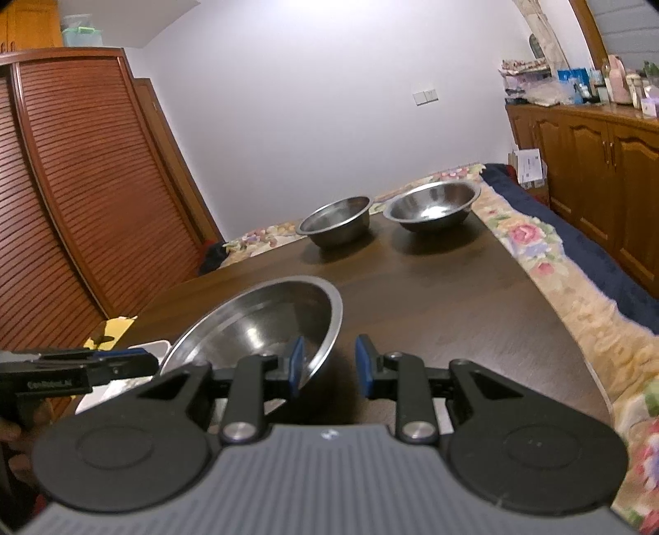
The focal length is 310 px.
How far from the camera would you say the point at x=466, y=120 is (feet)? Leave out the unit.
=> 6.1
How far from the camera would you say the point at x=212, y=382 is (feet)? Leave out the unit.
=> 0.3
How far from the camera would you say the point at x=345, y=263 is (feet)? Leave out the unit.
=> 1.3
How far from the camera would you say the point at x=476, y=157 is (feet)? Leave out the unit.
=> 6.5
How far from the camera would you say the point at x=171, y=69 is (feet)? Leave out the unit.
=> 6.3
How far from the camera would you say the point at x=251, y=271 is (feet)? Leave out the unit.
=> 1.7
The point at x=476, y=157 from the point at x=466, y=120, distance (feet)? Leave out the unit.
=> 0.9
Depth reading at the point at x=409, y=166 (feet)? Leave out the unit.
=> 6.9
